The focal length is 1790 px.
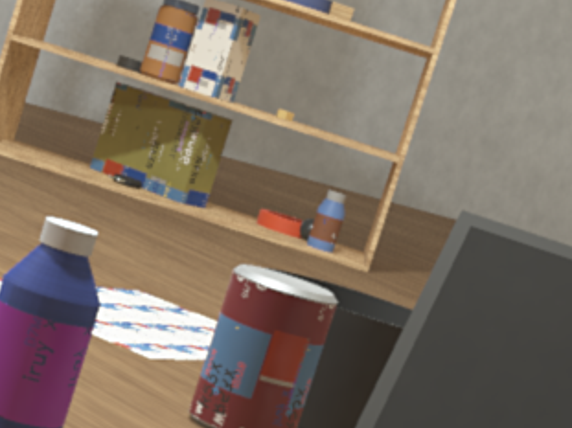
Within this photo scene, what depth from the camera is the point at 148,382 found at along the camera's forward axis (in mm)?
1298

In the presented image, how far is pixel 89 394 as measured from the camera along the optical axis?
1192 millimetres

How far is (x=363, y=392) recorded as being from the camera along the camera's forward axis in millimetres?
1293

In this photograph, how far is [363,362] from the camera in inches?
50.77

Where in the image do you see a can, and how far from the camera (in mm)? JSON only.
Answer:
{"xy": [262, 357], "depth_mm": 1182}

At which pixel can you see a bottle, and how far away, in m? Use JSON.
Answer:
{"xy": [35, 342], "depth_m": 0.975}

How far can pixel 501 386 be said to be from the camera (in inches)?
37.73

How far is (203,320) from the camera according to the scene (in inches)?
66.98

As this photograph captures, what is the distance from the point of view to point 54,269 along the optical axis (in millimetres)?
981

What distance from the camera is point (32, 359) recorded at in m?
0.976

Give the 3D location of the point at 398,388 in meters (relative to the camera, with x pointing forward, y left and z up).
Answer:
(0.964, -0.060, -0.094)
